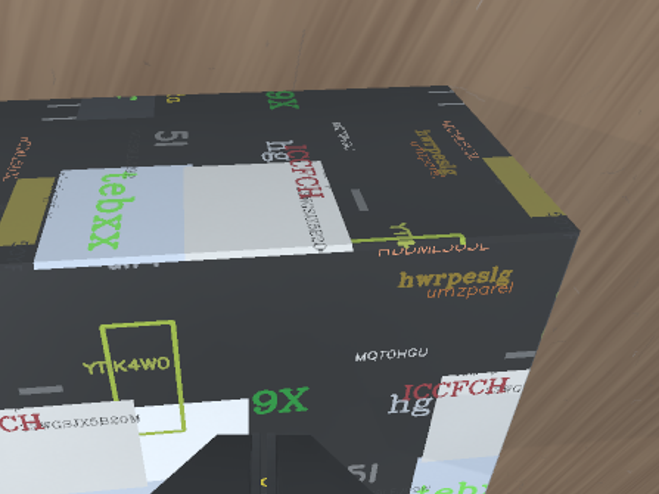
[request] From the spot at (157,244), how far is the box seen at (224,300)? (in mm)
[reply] 14 mm
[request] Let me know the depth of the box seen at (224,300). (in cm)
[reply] 10.1 cm
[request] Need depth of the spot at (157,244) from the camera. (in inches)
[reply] 3.8 in
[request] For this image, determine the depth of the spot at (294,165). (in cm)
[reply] 12.0 cm
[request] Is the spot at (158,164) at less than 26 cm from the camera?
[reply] Yes
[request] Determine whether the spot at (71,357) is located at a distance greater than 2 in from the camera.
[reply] Yes
